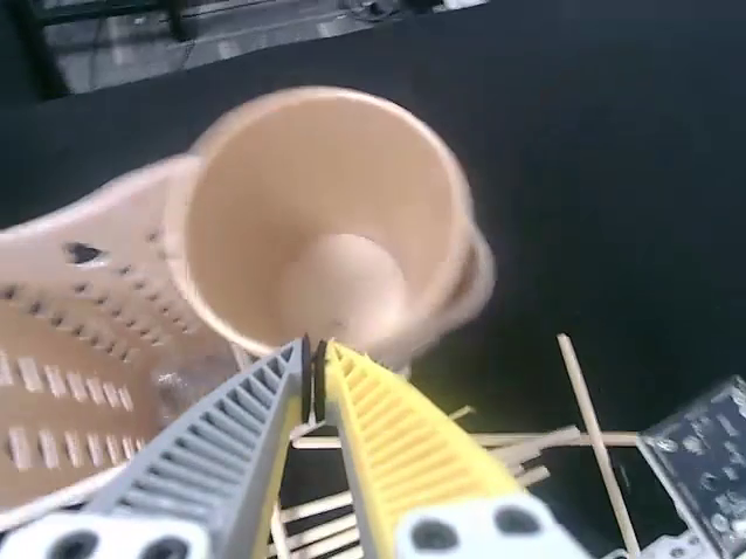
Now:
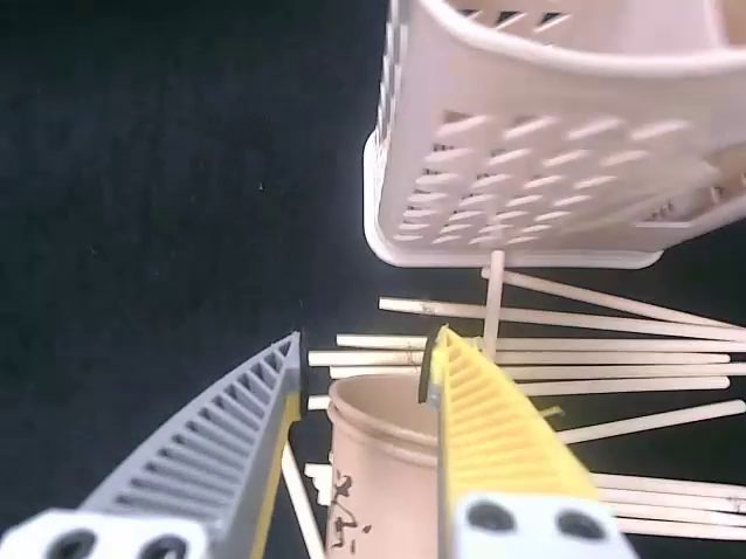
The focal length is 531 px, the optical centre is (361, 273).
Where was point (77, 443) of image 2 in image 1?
out of view
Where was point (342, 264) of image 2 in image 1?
hidden
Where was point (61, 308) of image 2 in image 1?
out of view
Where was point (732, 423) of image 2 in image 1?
hidden
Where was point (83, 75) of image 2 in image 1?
out of view
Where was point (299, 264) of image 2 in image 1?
hidden
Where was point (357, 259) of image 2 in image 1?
hidden
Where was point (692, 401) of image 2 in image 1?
hidden
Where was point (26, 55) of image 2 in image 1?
out of view
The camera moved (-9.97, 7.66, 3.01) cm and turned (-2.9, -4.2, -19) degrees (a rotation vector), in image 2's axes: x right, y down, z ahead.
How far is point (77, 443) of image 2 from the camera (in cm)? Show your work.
Match in image 1: out of view, so can't triangulate
Estimated depth ≈ 22.1 cm
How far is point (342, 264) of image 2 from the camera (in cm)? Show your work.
Match in image 1: hidden, so can't triangulate
Estimated depth ≈ 24.9 cm
